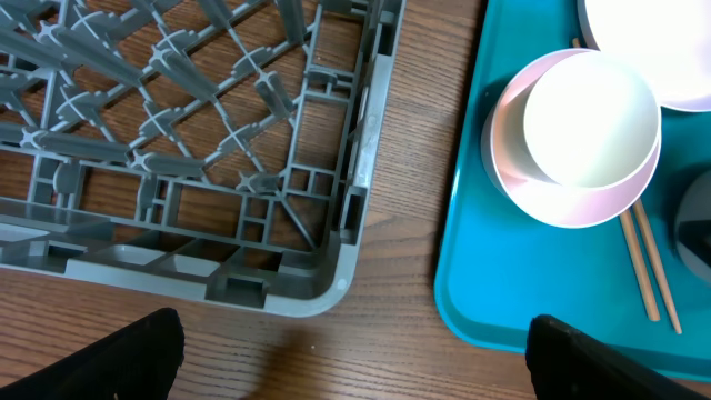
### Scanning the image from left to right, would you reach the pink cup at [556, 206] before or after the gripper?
after

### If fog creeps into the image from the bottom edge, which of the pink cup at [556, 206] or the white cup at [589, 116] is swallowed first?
the pink cup

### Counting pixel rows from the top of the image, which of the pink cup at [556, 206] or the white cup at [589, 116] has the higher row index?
the pink cup

